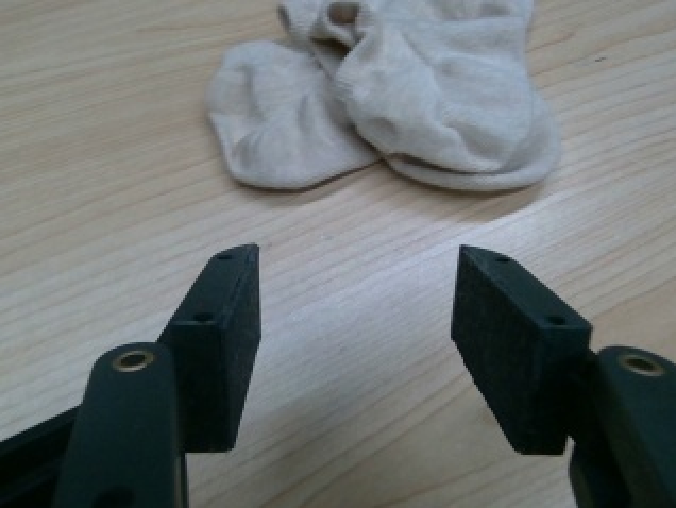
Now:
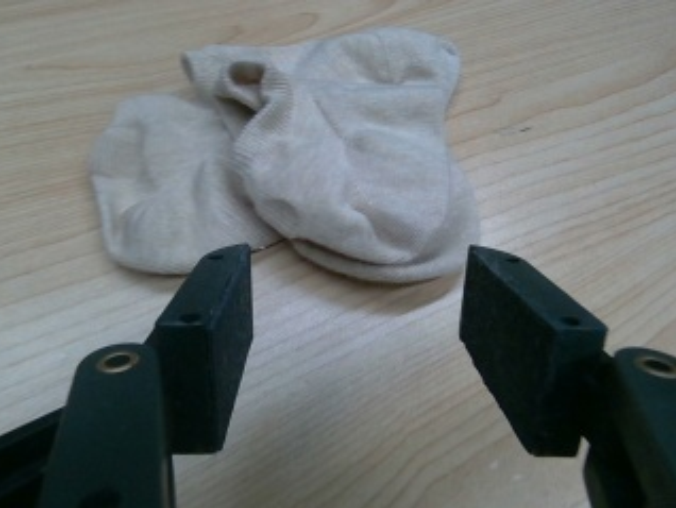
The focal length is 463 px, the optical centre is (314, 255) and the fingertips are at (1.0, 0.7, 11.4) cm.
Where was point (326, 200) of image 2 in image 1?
[421, 117]
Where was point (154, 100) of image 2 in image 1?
[257, 46]
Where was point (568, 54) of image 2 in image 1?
out of view
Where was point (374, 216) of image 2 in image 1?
[464, 131]
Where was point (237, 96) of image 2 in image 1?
[334, 35]
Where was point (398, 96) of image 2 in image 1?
[480, 26]
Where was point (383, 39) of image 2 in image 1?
out of view
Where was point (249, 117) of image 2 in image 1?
[345, 53]
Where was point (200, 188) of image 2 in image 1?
[305, 116]
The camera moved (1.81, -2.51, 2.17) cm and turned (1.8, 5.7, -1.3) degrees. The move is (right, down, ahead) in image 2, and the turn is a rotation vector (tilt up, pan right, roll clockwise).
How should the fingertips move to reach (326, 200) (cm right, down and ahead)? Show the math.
Match in image 1: (421, 117)
Lens distortion: small
With the camera's turn undone = (421, 117) rotated by (-1.8, -5.7, 1.3) degrees = (376, 137)
Shift in y = 137 - 200 = -63 px
Pixels from centre = 137 - 255 = -118 px
Depth = (focal length · move down - pixels from centre · move ahead) / shift = (463 · (-2.51) - (-118) · 2.17) / (-63) = (-1162.13 - (-256.06)) / (-63) = -906.07 / (-63) = 14.4 cm
Right of the camera = (x - centre x) · depth / focal length = (326 - 314) · 14.4 / 463 = 0.4 cm
Down from the camera = (y - centre y) · depth / focal length = (200 - 255) · 14.4 / 463 = -1.7 cm
Offset = (right, down, depth) - fingertips = (0.4, -1.7, 14.4) - (1.0, 0.7, 11.4) = (-0.6, -2.4, 3.0) cm
Would the fingertips close on that exact spot? no
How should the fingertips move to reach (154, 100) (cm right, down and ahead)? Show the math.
Match in image 1: (257, 46)
Lens distortion: small
With the camera's turn undone = (257, 46) rotated by (-1.8, -5.7, 1.3) degrees = (215, 58)
Shift in x = 215 - 154 = 61 px
Pixels from centre = 215 - 314 = -99 px
Depth = (focal length · move right - pixels from centre · move ahead) / shift = (463 · 1.81 - (-99) · 2.17) / 61 = (838.03 - (-214.83)) / 61 = 1052.86 / 61 = 17.3 cm
Right of the camera = (x - centre x) · depth / focal length = (154 - 314) · 17.3 / 463 = -6.0 cm
Down from the camera = (y - centre y) · depth / focal length = (100 - 255) · 17.3 / 463 = -5.8 cm
Offset = (right, down, depth) - fingertips = (-6.0, -5.8, 17.3) - (1.0, 0.7, 11.4) = (-7.0, -6.5, 5.9) cm
Would the fingertips close on that exact spot? no
